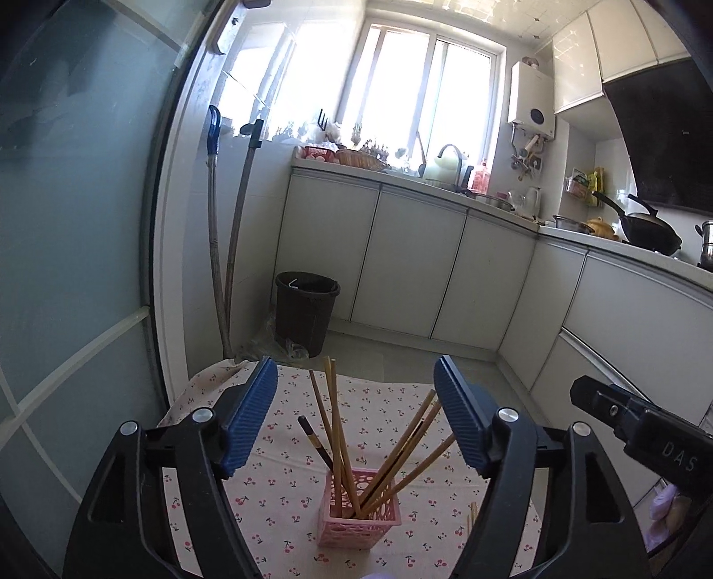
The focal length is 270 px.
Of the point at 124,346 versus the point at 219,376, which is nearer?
the point at 124,346

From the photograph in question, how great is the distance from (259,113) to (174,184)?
0.526m

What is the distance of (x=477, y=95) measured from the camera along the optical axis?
1.481m

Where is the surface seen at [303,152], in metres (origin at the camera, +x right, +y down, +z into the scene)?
(-0.250, -0.646, 1.157)

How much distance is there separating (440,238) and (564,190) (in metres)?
0.963

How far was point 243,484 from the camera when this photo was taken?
0.281 meters

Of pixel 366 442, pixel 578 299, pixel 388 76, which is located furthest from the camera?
pixel 388 76

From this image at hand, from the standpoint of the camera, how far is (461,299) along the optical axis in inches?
48.67

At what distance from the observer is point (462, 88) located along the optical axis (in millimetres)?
1484

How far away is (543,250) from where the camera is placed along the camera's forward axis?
1.058m

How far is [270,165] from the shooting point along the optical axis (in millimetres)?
883

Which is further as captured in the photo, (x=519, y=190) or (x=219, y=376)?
(x=519, y=190)

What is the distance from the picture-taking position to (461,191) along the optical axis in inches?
55.44

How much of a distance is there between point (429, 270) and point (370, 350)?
1.503 ft

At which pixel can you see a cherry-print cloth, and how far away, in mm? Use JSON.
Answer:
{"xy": [276, 490], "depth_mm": 290}

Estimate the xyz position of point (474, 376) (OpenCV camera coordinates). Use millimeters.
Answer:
(569, 412, 1199)

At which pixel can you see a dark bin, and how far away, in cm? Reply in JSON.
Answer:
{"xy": [306, 307], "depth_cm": 98.6}

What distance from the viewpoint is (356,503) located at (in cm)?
23.6

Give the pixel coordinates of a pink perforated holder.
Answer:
(359, 519)

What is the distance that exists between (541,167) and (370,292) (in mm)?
1514

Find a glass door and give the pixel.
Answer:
(67, 223)
